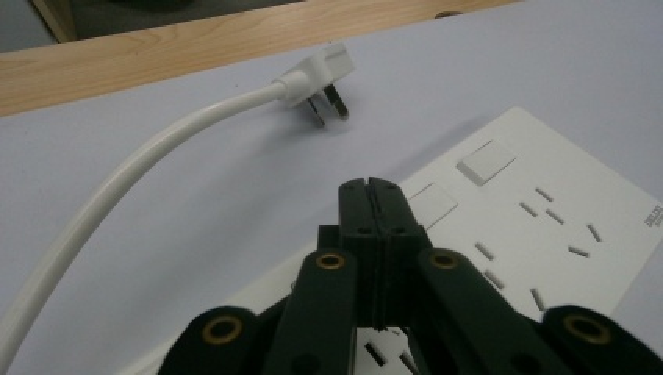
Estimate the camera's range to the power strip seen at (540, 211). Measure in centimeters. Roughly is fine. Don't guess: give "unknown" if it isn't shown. 14 centimeters
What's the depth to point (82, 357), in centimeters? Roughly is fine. 12 centimeters
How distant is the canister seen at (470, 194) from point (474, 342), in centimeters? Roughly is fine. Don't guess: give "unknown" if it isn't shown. unknown
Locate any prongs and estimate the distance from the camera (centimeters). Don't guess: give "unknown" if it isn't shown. (335, 100), 18 centimeters
